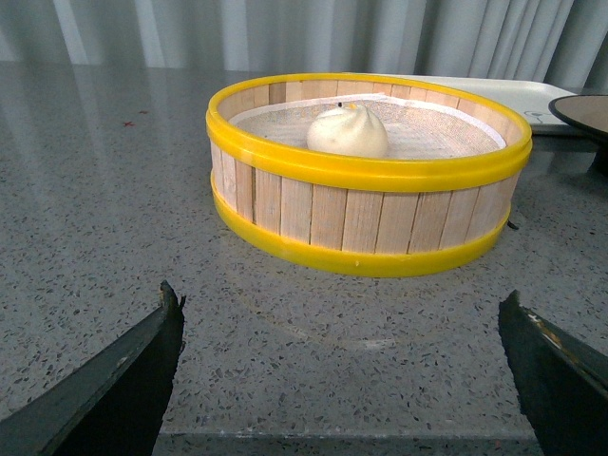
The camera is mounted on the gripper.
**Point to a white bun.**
x=349, y=131

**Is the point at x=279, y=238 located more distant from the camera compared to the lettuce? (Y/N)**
I'd need a view that shows the lettuce, and this one doesn't.

